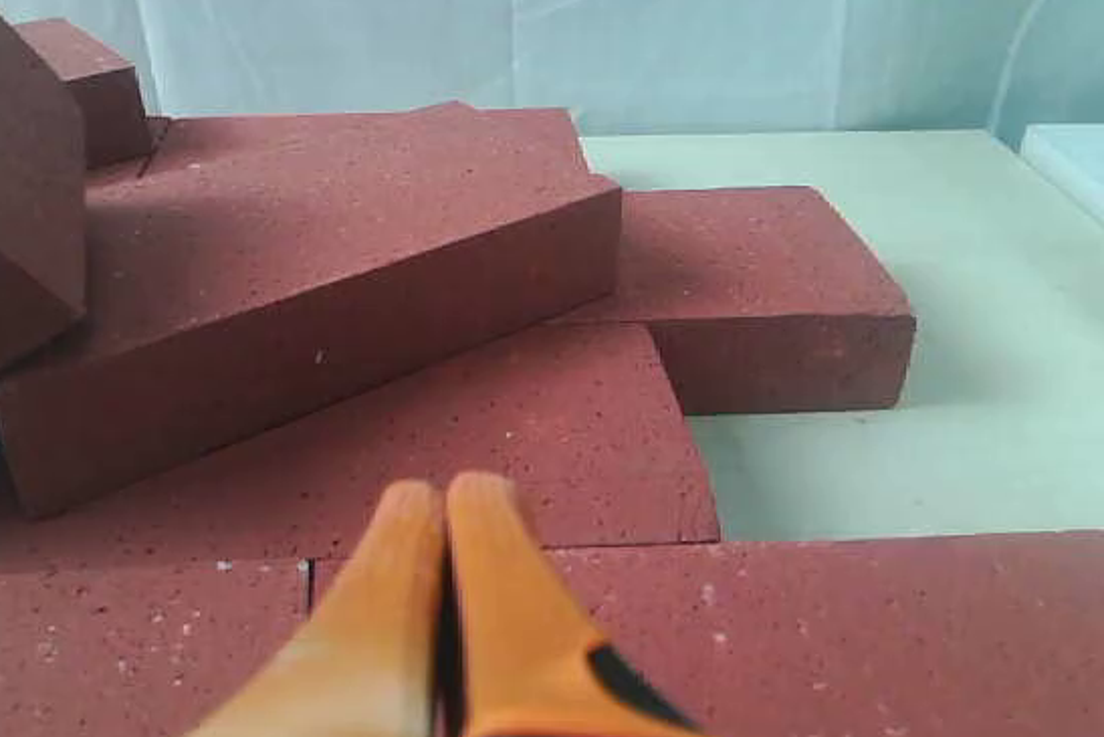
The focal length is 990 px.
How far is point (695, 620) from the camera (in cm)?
27.3
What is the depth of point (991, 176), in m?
0.62
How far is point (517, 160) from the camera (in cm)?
41.2
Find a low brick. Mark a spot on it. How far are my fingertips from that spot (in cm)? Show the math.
Where the fingertips would meet: at (450, 552), depth: about 12.0 cm
Low brick: at (761, 301), depth: about 41.0 cm
Ahead = object depth - fingertip depth = 41.0 - 12.0 = 29.0 cm
Right of the fingertips: about 12.7 cm
Down from the fingertips: about -2.6 cm
Total distance = sqrt(ahead^2 + right^2 + down^2) = sqrt(29.0^2 + 12.7^2 + (-2.6)^2) = 31.8 cm
